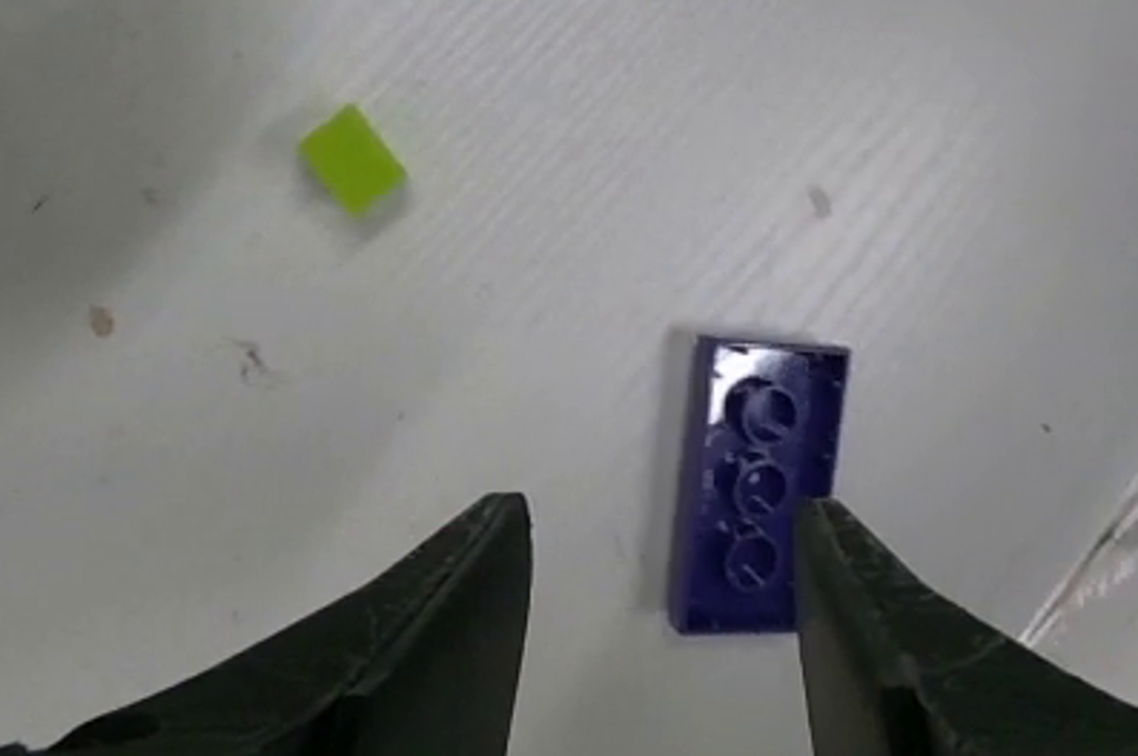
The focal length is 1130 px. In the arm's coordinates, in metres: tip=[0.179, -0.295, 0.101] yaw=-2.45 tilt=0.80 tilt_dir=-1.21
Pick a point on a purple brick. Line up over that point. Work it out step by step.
Purple brick: pixel (763, 422)
Where the gripper would land: (538, 418)
Offset right in the picture ≈ 0.047 m
Offset up in the picture ≈ -0.003 m
Picture right, in the arm's axes = (cos(yaw), sin(yaw)) = (cos(-2.45), sin(-2.45)) = (-0.770, -0.638)
Picture up, in the arm's axes = (-sin(yaw), cos(yaw)) = (0.638, -0.770)
Move = offset right × picture right + offset up × picture up = 0.047 × (-0.770, -0.638) + (-0.003) × (0.638, -0.770) = (-0.038, -0.028) m
Goal = tip + move = (0.179, -0.295) + (-0.038, -0.028) = (0.141, -0.323) m
Distance to move = √((-0.038)² + (-0.028)²) = 0.047 m
Already lined up (within 0.02 m)? 0.047 ≥ 0.02, so no
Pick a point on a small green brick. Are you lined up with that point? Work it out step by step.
Small green brick: pixel (351, 161)
Where the gripper would land: (538, 418)
Offset right in the picture ≈ -0.035 m
Offset up in the picture ≈ 0.051 m
Picture right, in the arm's axes = (cos(yaw), sin(yaw)) = (cos(-2.45), sin(-2.45)) = (-0.770, -0.638)
Picture up, in the arm's axes = (-sin(yaw), cos(yaw)) = (0.638, -0.770)
Move = offset right × picture right + offset up × picture up = -0.035 × (-0.770, -0.638) + 0.051 × (0.638, -0.770) = (0.059, -0.017) m
Goal = tip + move = (0.179, -0.295) + (0.059, -0.017) = (0.238, -0.312) m
Distance to move = √(0.059² + (-0.017)²) = 0.061 m
Lined up (within 0.02 m)? 0.061 ≥ 0.02, so no
